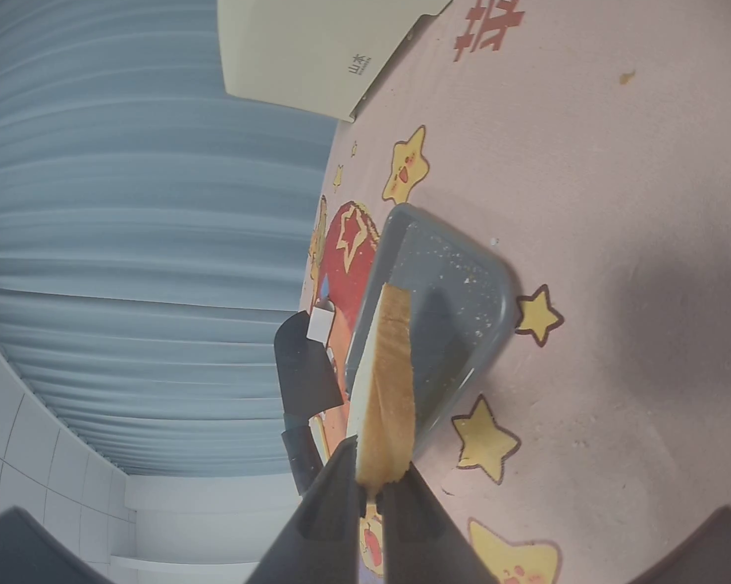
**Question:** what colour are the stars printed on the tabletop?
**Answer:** yellow

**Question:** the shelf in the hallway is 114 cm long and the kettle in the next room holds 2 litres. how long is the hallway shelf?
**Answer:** the hallway shelf is 114 cm long.

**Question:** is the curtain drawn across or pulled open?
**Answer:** drawn across

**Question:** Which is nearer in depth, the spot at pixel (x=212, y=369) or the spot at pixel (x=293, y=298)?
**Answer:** The spot at pixel (x=293, y=298) is closer.

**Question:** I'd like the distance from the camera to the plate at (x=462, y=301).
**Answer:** 104 mm.

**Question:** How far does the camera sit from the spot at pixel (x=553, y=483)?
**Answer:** Approximately 59 mm.

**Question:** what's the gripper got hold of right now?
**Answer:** a slice of bread

